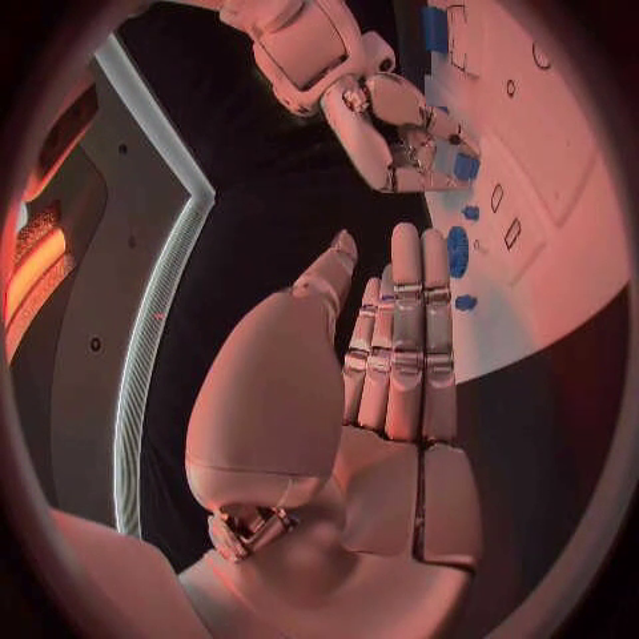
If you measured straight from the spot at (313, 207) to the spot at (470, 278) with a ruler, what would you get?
851 mm
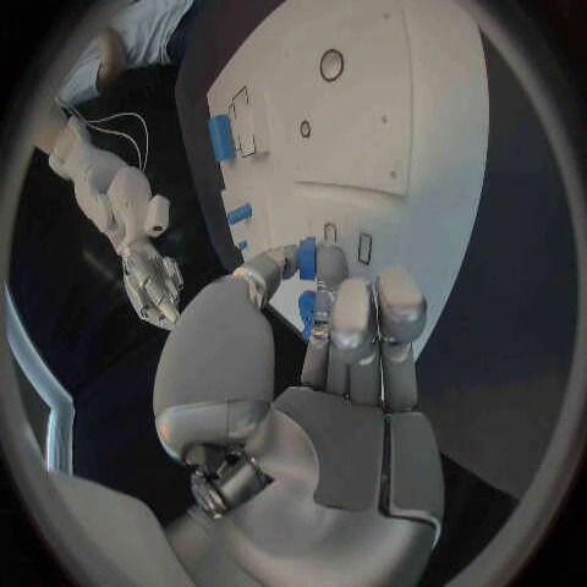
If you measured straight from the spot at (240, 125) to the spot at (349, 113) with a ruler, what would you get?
144 mm
